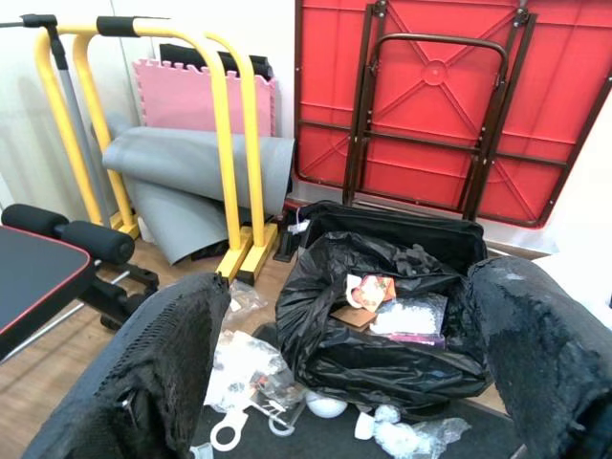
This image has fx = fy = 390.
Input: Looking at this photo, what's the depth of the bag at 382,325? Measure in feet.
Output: 3.2 feet
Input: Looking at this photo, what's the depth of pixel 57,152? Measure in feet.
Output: 4.3 feet
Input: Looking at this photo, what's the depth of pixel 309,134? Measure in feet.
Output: 4.4 feet
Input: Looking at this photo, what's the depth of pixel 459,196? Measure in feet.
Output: 4.2 feet
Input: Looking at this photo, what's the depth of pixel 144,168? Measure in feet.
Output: 4.0 feet
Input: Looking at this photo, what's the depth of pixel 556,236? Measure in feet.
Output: 4.2 feet
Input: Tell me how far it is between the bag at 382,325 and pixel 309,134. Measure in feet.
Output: 2.3 feet
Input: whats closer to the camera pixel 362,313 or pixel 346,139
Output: pixel 362,313
